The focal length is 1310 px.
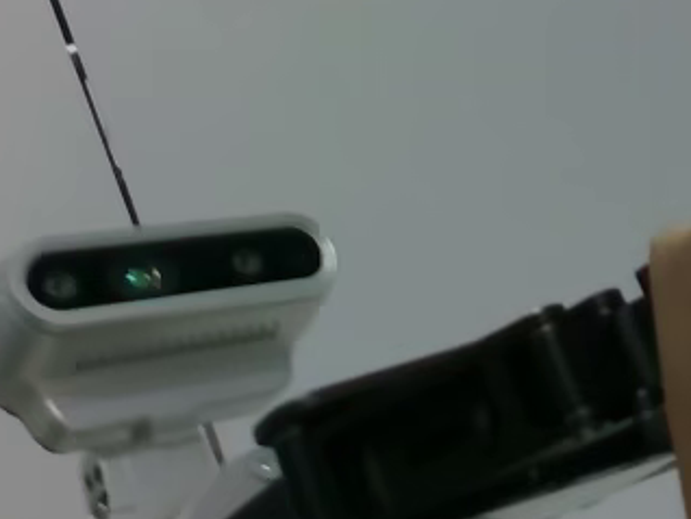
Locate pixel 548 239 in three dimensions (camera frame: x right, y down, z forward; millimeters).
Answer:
(121, -11, 778)

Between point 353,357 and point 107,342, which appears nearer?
point 107,342

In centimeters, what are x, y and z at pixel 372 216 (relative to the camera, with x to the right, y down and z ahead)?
(1.5, -2.5, 75.8)

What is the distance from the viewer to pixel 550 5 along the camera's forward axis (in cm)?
77.4

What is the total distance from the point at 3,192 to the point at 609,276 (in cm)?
34.9

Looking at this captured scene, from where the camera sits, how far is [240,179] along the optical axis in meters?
0.744

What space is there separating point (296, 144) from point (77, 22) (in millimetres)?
134

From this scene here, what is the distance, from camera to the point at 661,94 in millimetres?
789

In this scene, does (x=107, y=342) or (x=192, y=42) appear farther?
(x=192, y=42)

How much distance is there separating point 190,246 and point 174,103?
0.437m

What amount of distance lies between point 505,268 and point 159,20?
0.795 feet

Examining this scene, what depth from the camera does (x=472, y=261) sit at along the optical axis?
2.525 feet

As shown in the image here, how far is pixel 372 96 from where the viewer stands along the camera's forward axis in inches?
29.75

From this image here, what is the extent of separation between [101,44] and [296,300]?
44.2 centimetres

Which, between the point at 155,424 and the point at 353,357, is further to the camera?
the point at 353,357

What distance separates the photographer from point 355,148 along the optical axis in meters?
0.755

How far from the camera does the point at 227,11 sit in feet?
2.427

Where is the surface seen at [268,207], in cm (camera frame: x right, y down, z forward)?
(-4.3, -2.9, 74.5)

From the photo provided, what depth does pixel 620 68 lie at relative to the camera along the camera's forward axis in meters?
0.783

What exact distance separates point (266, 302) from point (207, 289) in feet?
0.051

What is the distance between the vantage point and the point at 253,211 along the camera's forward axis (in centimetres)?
74.3
